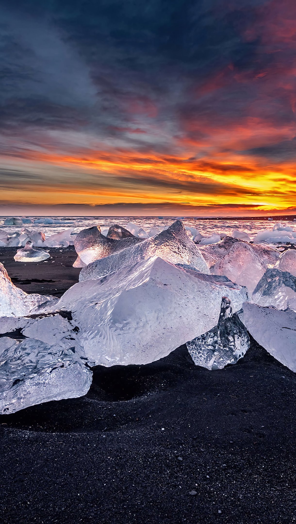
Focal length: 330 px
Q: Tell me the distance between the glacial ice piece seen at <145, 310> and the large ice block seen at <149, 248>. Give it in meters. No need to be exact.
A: 0.9 m.
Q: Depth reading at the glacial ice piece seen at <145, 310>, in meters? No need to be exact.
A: 1.7 m.
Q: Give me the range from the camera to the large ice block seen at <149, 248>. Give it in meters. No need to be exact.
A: 2.6 m.
